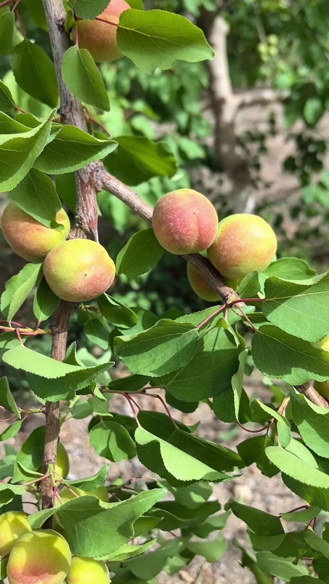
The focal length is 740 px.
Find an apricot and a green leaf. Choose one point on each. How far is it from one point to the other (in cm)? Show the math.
Apricot: pixel (79, 270), depth ~ 44.2 cm
Green leaf: pixel (103, 523), depth ~ 41.3 cm
Difference across the image ~ 14.4 cm
Depth difference = 44.2 - 41.3 = 2.9 cm
Total distance = sqrt(difference across the image**2 + depth difference**2) = sqrt(14.4**2 + 2.9**2) = 14.7 cm
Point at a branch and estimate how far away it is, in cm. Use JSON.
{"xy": [147, 217], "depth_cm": 47.7}
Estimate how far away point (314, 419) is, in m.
0.438
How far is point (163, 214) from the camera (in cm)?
45.5
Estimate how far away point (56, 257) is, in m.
0.446
